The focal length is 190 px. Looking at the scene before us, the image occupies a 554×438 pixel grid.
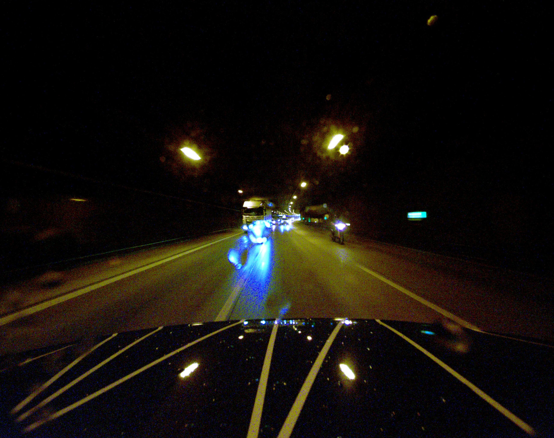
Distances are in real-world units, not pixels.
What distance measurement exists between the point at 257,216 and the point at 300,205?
34.9m

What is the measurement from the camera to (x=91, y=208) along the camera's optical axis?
8.86 m

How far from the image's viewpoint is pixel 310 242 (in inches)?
509

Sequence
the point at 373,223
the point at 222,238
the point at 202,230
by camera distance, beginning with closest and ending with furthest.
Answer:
the point at 373,223
the point at 222,238
the point at 202,230

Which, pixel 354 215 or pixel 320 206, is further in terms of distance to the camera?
pixel 320 206

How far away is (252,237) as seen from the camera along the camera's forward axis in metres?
17.9

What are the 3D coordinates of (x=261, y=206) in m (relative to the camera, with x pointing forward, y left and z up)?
(22.51, 1.87, 1.66)

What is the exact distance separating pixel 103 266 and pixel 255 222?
15.3m

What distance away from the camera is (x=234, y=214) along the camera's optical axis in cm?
3704

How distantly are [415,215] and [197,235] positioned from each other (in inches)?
734

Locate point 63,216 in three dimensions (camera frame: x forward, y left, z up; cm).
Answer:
(769, 850, 19)

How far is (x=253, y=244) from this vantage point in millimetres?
13222

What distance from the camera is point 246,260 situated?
7.97m

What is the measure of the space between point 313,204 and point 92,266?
38.8 m

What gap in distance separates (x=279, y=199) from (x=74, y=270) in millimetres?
28517

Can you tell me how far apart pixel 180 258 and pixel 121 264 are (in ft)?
7.06

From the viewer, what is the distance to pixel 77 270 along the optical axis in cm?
707

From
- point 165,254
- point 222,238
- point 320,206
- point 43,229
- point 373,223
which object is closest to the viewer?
point 43,229

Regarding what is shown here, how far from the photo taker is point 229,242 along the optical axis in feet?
48.8

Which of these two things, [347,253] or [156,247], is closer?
[347,253]

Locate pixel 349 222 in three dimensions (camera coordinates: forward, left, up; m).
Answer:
(20.92, -7.70, -0.16)

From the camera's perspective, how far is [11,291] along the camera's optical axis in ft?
16.8

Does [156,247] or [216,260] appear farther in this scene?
[156,247]
